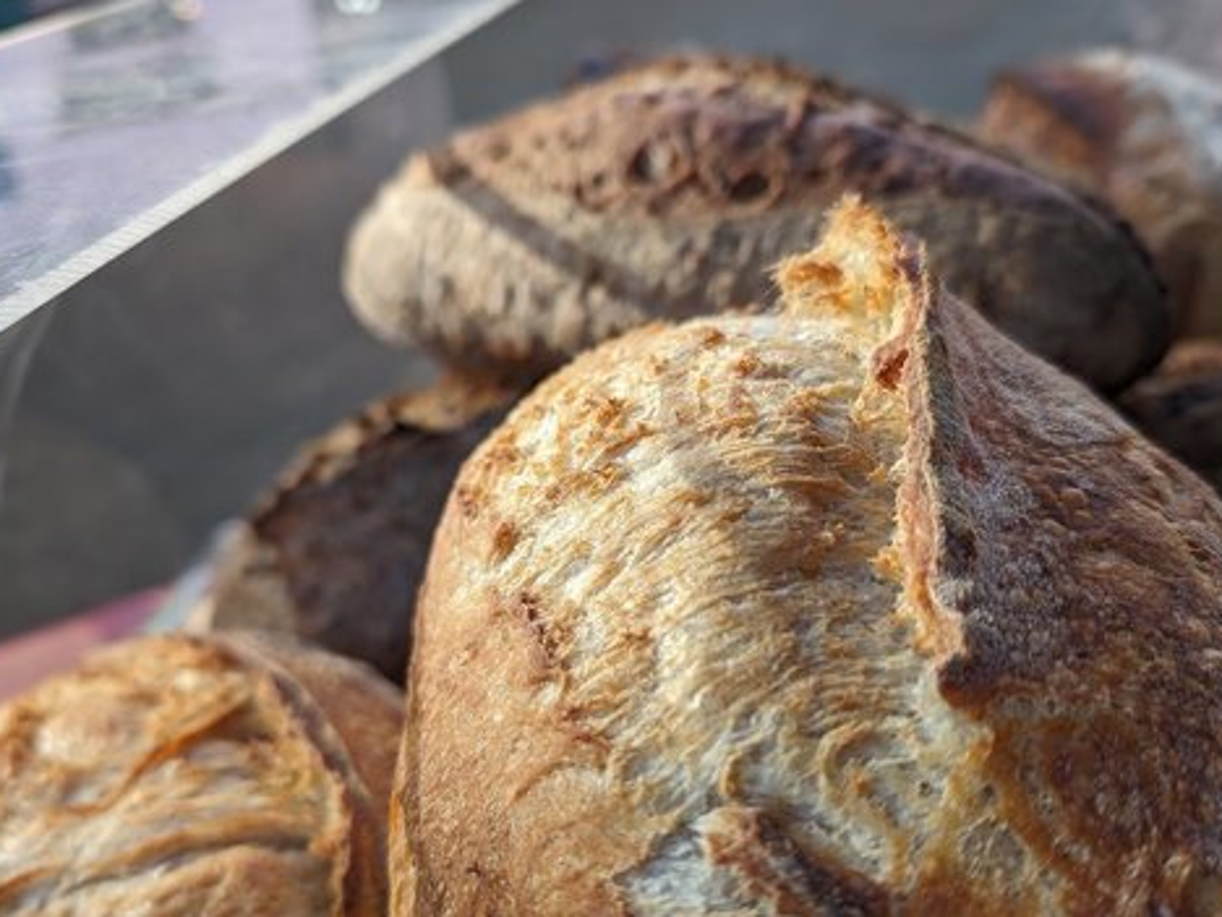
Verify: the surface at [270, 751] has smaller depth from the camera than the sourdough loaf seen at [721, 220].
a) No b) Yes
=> b
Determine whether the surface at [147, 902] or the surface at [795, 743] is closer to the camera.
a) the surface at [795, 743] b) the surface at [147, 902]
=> a
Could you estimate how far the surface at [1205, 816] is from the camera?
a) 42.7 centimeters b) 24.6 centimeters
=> a
